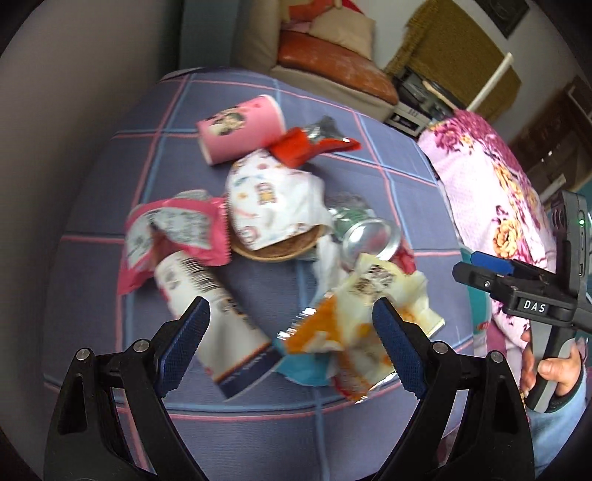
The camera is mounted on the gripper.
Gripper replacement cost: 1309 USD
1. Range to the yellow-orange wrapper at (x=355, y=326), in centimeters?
Around 12.3cm.
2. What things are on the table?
Pink cup, crumpled wrappers, white cylinder, patterned white paper, shallow basket, metal can
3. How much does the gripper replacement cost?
1309 USD
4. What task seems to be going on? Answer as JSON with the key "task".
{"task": "clearing rubbish off a table"}
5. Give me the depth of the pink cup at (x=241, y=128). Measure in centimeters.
Around 20.8cm.
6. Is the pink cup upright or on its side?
The pink cup is lying on its side.
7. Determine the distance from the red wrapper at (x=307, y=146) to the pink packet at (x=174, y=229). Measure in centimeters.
Around 13.5cm.
